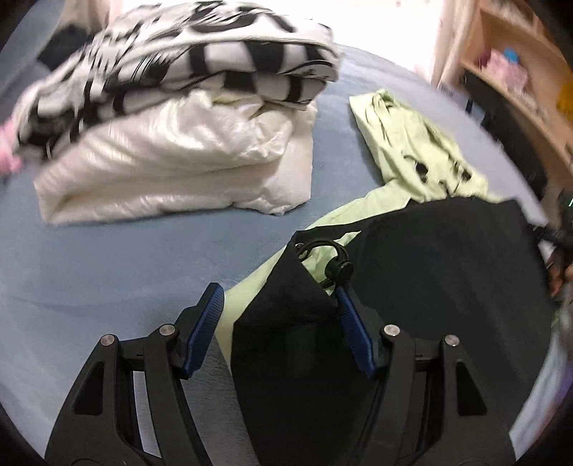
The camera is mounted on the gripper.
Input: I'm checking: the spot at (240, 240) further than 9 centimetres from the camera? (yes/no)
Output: yes
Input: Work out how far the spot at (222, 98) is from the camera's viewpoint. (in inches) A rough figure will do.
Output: Depth: 5 inches.
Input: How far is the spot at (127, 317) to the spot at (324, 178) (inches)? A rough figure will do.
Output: Close to 8 inches.
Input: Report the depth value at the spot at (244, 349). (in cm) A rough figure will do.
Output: Roughly 11 centimetres.
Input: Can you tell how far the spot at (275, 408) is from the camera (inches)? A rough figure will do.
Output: 4 inches or so.
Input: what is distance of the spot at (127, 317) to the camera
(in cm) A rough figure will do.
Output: Depth: 12 centimetres.
